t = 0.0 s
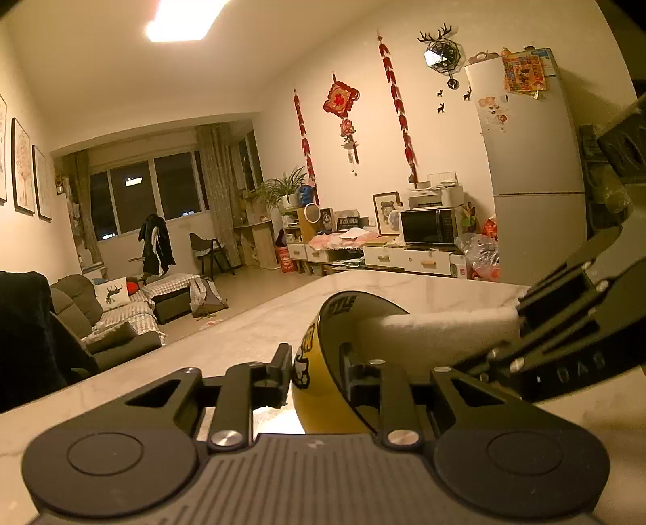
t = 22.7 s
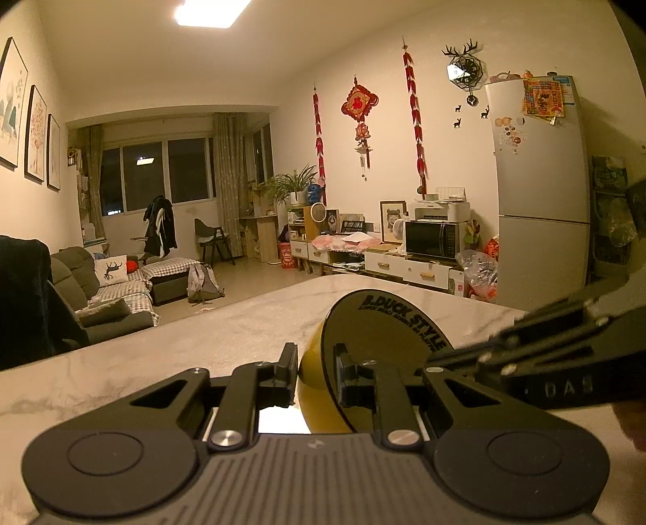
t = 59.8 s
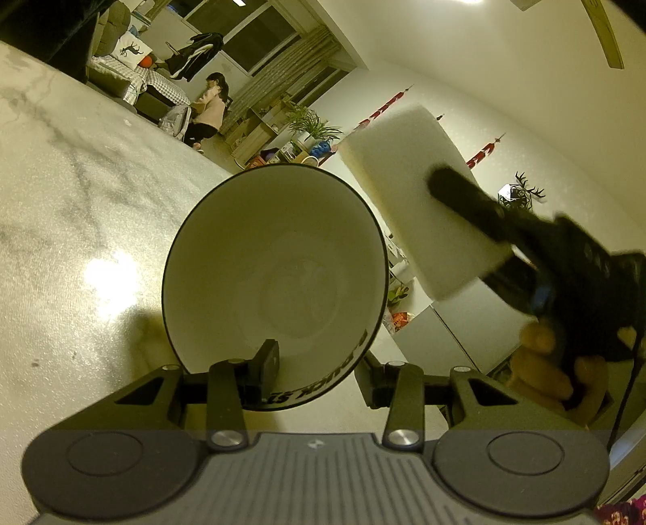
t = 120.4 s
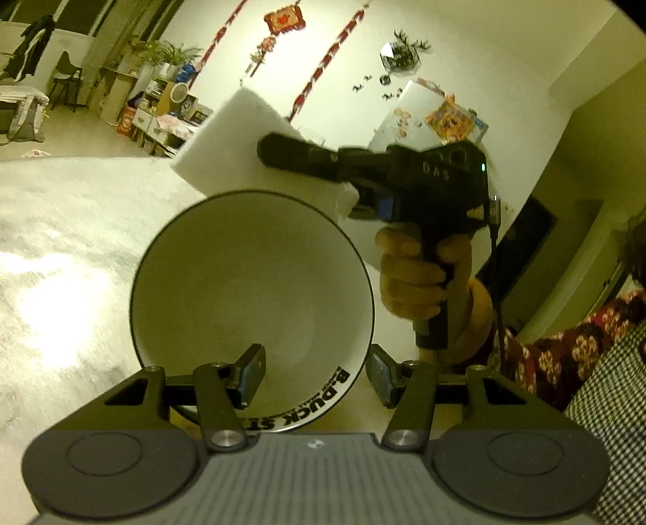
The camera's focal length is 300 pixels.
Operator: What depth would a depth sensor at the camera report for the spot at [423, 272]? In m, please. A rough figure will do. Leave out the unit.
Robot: 0.2
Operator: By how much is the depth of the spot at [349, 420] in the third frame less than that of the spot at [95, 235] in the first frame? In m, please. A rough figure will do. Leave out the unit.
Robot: 3.0
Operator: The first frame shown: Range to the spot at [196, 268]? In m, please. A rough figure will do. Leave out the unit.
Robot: 4.2
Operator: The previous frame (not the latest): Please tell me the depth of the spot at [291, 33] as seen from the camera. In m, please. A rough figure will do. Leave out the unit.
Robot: 3.4
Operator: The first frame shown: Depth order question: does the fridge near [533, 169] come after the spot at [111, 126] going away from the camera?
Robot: no
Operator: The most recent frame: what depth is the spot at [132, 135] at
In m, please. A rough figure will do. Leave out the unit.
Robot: 2.9
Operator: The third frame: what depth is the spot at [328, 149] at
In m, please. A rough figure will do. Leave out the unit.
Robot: 3.4
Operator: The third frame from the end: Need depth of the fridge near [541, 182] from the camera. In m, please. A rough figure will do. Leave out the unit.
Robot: 1.2
